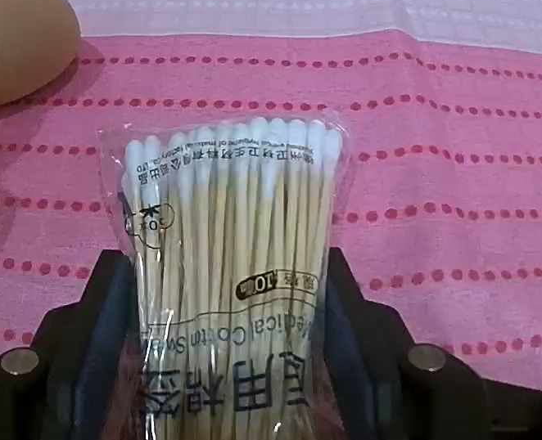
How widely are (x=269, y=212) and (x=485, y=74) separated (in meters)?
0.104

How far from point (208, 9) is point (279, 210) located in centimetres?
10.0

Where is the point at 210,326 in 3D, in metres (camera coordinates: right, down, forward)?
(-0.011, 0.021, 0.098)

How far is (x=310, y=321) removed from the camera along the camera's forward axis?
0.331ft

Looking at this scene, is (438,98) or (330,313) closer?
(330,313)

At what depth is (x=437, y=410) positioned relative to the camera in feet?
0.229

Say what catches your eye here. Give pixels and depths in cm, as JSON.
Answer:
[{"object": "brown egg-shaped sponge", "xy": [11, 48], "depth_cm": 13.4}]

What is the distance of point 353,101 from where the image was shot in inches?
6.01

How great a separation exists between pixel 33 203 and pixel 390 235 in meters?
0.097

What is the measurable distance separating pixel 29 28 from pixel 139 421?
11.9cm

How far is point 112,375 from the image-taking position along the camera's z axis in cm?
8.4

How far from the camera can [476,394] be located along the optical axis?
72mm

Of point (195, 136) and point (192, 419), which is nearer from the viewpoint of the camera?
point (192, 419)

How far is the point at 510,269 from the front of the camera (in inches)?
4.96

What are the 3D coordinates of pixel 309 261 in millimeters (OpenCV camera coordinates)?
(8, 9, 108)

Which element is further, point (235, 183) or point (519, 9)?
point (519, 9)

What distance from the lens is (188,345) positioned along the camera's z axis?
96 millimetres

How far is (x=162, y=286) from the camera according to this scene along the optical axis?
0.337 ft
